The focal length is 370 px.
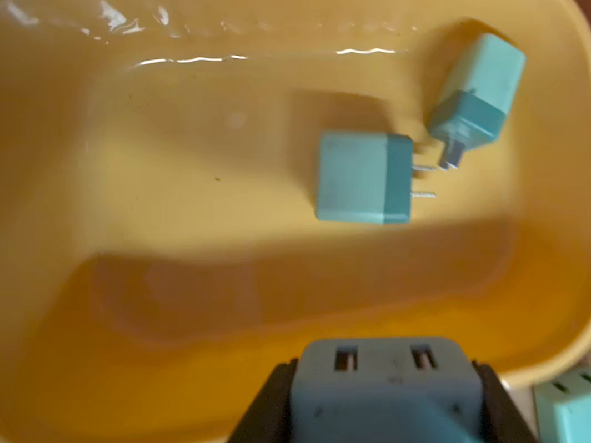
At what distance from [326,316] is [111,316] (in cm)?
9.9

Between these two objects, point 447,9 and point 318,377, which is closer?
point 318,377

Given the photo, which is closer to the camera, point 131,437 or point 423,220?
point 131,437

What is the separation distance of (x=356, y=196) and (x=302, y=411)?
10.6 centimetres

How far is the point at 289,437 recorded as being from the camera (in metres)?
0.082

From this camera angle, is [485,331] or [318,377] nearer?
[318,377]

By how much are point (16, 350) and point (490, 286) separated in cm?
20.5

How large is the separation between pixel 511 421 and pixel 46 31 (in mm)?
193

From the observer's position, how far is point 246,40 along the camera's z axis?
18.6 cm

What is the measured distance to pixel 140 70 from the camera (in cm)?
19.7

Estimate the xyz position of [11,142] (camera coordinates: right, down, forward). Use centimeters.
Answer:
(-10.4, -3.0, 16.7)

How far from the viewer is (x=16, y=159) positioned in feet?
0.558

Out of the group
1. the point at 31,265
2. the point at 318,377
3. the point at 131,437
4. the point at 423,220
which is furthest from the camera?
the point at 423,220

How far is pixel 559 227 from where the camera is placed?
162 millimetres

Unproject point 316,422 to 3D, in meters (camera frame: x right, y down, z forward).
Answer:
(0.005, 0.036, 0.078)

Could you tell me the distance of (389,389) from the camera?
0.075 meters

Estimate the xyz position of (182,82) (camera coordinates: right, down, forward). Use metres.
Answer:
(-0.054, -0.066, 0.197)

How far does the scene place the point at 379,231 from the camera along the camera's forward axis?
0.652ft

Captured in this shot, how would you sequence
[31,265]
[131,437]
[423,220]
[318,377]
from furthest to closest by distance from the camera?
[423,220], [31,265], [131,437], [318,377]

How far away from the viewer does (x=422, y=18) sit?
0.168 meters

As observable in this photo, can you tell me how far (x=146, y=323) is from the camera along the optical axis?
0.203 meters

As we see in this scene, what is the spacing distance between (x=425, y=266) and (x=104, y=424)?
0.484 feet

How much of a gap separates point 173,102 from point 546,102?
0.607 ft
